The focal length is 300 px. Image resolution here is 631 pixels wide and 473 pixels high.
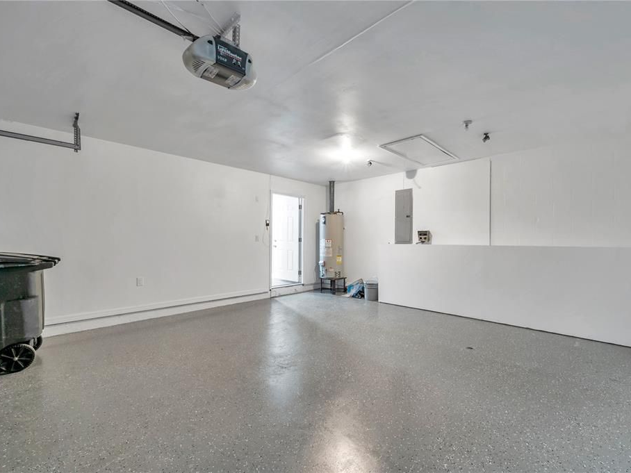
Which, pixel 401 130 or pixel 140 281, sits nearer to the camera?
pixel 401 130

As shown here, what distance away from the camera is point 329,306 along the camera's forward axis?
5.00m

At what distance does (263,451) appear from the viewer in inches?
63.4

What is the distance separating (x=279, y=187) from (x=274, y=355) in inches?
148

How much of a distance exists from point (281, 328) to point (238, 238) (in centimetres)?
212

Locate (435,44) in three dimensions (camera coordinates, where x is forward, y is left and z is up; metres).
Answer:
(1.90, -0.78, 1.25)

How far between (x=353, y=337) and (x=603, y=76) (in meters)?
3.21

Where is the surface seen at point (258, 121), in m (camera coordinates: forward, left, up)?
(3.22, 0.60, 1.24)

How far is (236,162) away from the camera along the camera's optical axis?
4923mm

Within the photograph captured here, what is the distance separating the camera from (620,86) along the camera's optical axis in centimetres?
234

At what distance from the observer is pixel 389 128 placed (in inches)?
132

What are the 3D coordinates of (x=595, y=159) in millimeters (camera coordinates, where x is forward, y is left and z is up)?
(3606, -3531, 969)

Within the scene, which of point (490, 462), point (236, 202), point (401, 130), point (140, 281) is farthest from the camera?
point (236, 202)

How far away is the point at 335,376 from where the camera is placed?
96.5 inches

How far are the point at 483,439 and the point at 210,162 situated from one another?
4859mm

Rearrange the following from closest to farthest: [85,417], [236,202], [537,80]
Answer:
[85,417] < [537,80] < [236,202]

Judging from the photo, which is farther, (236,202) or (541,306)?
(236,202)

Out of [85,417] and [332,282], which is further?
[332,282]

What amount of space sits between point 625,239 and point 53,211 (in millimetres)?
6785

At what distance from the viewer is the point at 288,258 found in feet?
22.8

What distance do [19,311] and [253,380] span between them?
2075 mm

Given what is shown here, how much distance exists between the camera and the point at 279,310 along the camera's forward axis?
4.76m

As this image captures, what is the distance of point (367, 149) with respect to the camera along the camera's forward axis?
4.16m
